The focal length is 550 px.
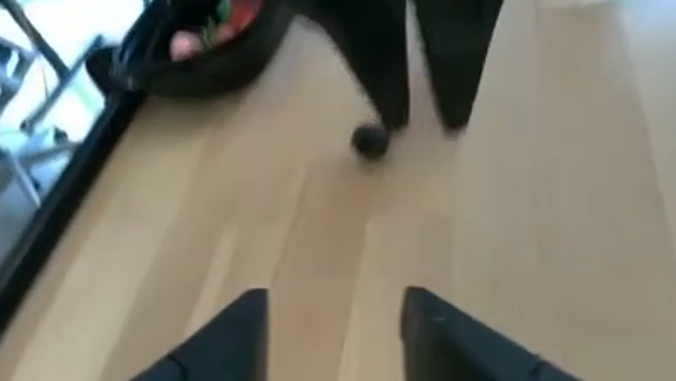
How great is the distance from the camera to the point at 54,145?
2.014m

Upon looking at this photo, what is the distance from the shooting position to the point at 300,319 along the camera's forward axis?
0.270m

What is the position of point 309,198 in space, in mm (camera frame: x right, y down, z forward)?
(-18, 5, 329)

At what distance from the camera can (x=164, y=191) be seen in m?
0.384

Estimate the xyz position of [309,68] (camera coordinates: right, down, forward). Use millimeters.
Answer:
(-24, -95, 432)

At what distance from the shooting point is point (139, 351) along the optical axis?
28.8 centimetres

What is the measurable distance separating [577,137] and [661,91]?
0.049 m

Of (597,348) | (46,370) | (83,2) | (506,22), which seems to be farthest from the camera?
(83,2)

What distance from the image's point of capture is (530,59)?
0.351 metres

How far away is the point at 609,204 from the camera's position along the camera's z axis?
26.2 centimetres

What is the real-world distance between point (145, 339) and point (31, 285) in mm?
126

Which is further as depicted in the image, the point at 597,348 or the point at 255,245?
the point at 255,245

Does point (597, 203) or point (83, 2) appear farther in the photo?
point (83, 2)

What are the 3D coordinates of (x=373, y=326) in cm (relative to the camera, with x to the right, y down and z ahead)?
(1.6, 6.4, 25.5)

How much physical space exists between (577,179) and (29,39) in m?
2.731

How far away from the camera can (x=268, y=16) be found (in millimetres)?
432

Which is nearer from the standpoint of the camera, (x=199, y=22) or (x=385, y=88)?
(x=385, y=88)

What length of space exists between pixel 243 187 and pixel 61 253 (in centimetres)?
14.4

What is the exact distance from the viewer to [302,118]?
1.273 ft

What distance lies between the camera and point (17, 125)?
7.529 ft

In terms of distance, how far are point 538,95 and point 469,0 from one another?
13.8 centimetres

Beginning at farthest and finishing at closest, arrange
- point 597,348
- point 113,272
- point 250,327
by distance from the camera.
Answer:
point 113,272 > point 597,348 > point 250,327

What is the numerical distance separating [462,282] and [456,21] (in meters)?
0.115
